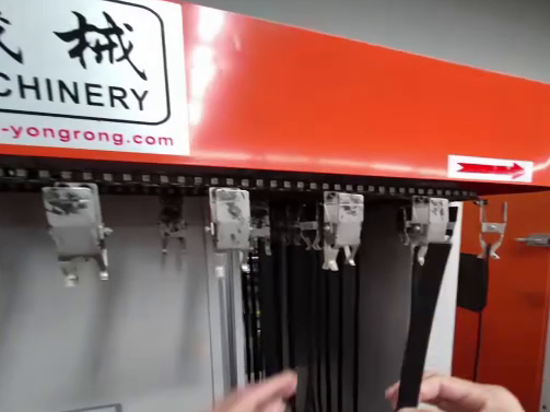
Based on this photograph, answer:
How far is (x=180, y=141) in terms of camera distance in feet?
0.950

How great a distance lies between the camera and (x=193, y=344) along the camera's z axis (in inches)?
20.98

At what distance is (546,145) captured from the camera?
201.9 centimetres

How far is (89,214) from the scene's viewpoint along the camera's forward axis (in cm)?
25.6

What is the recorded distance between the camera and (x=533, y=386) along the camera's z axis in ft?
2.980

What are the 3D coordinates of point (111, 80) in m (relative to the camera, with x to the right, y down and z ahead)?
(-0.108, -0.110, 0.279)

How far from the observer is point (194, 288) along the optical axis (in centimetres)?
53.2

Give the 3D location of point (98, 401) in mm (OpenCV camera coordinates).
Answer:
(-257, 379, 496)

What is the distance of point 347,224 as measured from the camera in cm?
30.6

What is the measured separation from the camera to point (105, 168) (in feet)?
0.951

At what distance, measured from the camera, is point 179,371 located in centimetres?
52.3
